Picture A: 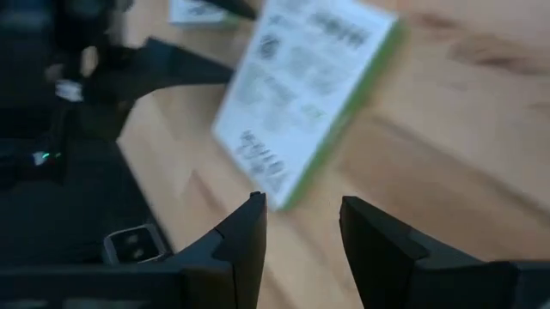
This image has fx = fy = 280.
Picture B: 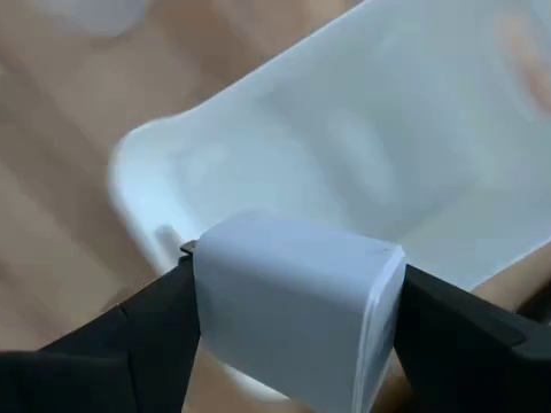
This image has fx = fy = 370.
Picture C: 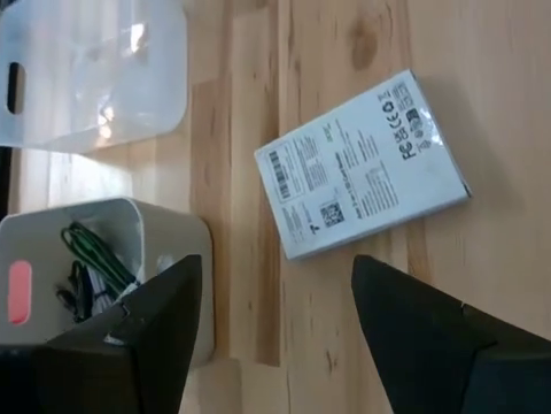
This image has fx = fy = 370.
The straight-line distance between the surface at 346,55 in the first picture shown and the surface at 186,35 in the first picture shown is 7.6 inches.
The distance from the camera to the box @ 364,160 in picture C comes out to 9.3 inches.
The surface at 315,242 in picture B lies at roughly 3.5 inches from the camera.
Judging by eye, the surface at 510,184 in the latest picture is 8.4 inches from the camera.
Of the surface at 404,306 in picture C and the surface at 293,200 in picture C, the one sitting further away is the surface at 293,200 in picture C.
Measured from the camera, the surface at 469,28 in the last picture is 9.1 inches away.
